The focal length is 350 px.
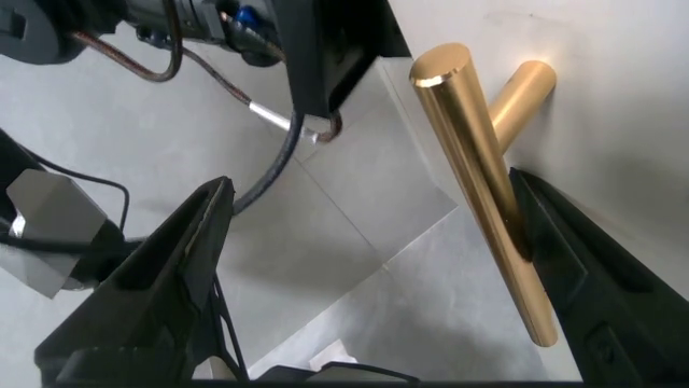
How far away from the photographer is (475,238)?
2.718 ft

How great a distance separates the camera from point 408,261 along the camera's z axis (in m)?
0.91

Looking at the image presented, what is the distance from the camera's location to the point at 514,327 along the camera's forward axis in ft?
2.25

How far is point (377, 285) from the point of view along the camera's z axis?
940 mm
